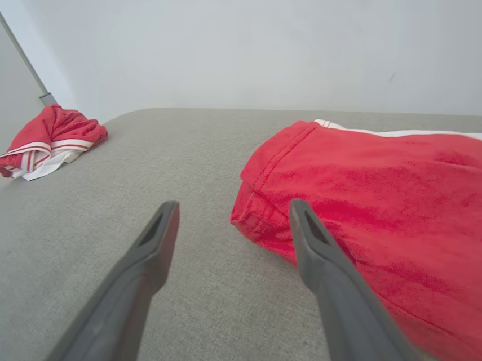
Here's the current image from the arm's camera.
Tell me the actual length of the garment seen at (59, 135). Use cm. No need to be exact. 18 cm
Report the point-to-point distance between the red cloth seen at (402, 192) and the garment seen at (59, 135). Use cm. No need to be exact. 53 cm
